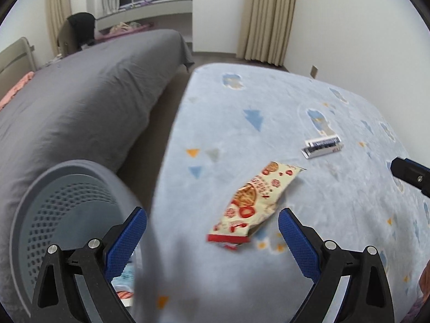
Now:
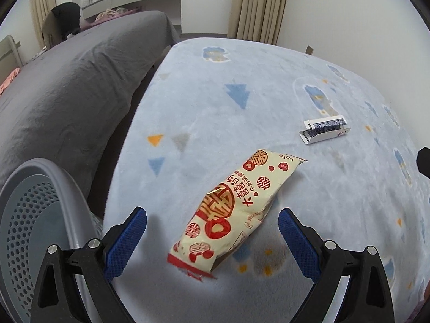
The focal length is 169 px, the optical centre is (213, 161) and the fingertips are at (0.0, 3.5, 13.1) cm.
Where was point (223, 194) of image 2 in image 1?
[249, 190]
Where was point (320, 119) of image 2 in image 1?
[318, 138]
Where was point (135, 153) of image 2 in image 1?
[177, 162]
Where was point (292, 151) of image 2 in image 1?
[295, 163]
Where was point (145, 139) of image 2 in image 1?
[185, 151]
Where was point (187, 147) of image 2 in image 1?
[218, 159]
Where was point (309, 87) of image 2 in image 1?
[311, 111]
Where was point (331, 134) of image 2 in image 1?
[327, 150]
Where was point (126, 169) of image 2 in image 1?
[171, 174]
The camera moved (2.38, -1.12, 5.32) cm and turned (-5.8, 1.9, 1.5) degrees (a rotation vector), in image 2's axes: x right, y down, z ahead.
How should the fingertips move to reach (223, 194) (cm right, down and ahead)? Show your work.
Match in image 1: (249, 190)
Lens distortion: small
With the camera's turn undone = (249, 190) rotated by (5.8, -1.9, -1.5) degrees = (243, 172)
Disparity in y = 172 - 194 = -22 px
Pixels from centre = 172 - 161 = 11 px
Depth = (focal length × move down - pixels from centre × move ahead) / disparity = (169 × (-1.12) - 11 × 5.32) / (-22) = (-189.28 - 58.52) / (-22) = -247.8 / (-22) = 11.3 cm
Right of the camera = (x - centre x) × depth / focal length = (223 - 213) × 11.3 / 169 = 0.7 cm
Down from the camera = (y - centre y) × depth / focal length = (194 - 161) × 11.3 / 169 = 2.2 cm
From the fingertips = (right, down, depth) - fingertips = (0.7, 2.2, 11.3) - (0.0, 3.5, 13.1) = (0.7, -1.3, -1.8) cm
Between the fingers? maybe
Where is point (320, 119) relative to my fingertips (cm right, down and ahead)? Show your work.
Match in image 1: (318, 138)
Lens distortion: too large to triangulate
Depth by eye ≈ 17.3 cm
Right of the camera ≈ 13.2 cm
Down from the camera ≈ -5.3 cm
From the fingertips = (right, down, depth) - fingertips = (13.2, -5.3, 17.3) - (0.0, 3.5, 13.1) = (13.2, -8.8, 4.2) cm
Between the fingers? no
